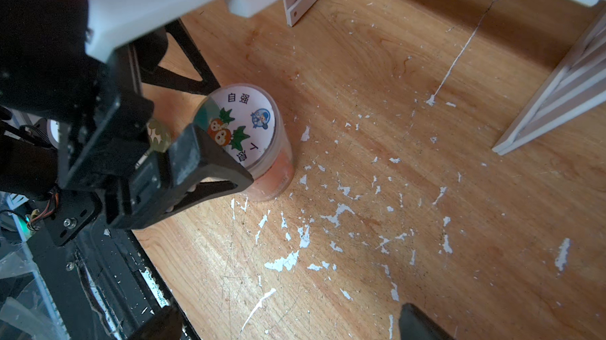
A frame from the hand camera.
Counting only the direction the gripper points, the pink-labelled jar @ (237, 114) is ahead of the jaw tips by 5.1 inches.
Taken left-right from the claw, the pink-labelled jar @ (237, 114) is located 1.7 inches to the left.
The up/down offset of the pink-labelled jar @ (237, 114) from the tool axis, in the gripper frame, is 2.2 inches up.
